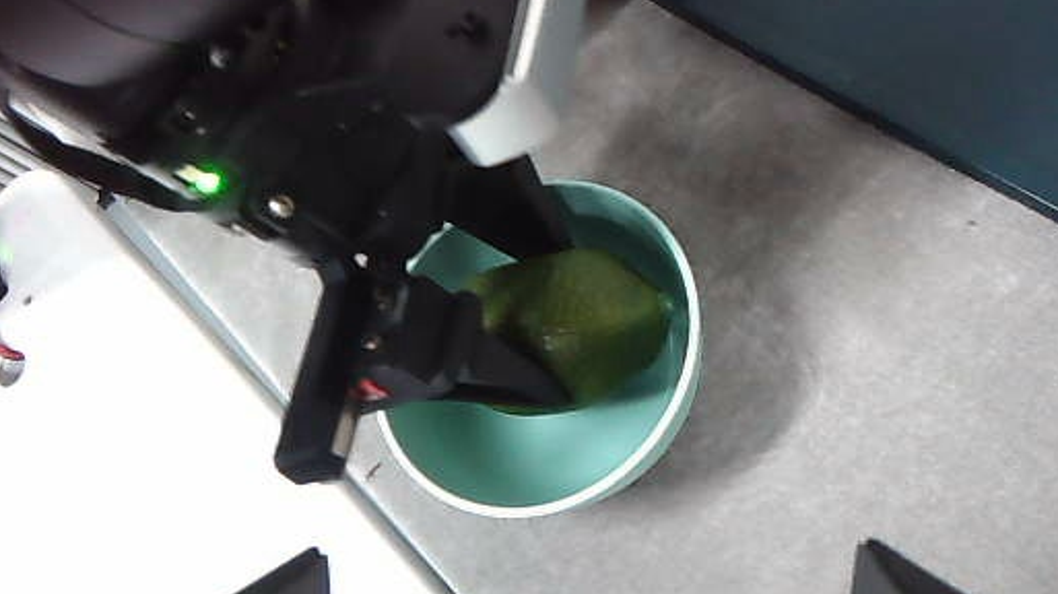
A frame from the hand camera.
Edge to edge, the dull olive-green avocado at (572, 310) spans 55 millimetres.
Between the dull olive-green avocado at (572, 310) and the pale teal ceramic bowl at (496, 465), the lens is nearest to the dull olive-green avocado.
